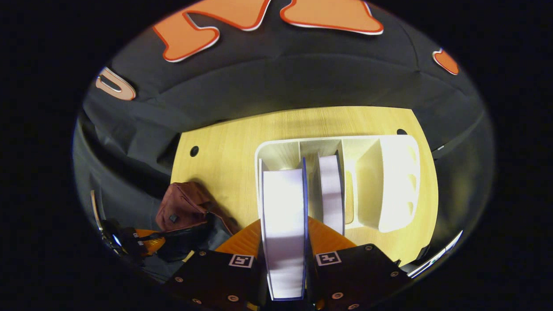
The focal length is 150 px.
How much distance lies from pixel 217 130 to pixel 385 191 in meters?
0.609

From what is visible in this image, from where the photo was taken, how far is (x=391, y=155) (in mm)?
225

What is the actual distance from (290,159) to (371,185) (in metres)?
0.212

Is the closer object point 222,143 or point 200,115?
point 200,115

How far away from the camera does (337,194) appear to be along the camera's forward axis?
0.176 metres

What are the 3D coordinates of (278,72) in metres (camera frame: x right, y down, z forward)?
(0.003, -0.196, 0.248)

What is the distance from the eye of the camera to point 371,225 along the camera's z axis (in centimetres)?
23.1

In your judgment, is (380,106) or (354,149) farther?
(380,106)

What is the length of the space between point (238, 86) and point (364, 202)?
45.3 centimetres

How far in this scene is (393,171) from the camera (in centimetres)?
21.9

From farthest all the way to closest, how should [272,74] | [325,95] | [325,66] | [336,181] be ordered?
[325,95] > [272,74] > [325,66] > [336,181]

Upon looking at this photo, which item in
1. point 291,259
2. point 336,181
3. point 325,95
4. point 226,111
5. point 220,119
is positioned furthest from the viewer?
point 220,119

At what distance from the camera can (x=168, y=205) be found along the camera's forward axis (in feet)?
1.263

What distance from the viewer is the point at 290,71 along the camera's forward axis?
0.806ft

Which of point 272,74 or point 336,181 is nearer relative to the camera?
point 336,181

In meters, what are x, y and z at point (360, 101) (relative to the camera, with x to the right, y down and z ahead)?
(0.258, -0.194, 0.355)

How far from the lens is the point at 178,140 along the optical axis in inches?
25.08

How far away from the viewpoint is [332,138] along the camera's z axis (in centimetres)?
24.6

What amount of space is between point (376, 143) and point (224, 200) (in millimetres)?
485

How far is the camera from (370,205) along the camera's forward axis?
259 mm

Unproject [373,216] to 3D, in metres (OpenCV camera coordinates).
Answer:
(0.215, 0.152, 0.232)

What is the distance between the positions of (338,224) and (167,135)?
792 millimetres

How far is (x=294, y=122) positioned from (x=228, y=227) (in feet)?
1.484
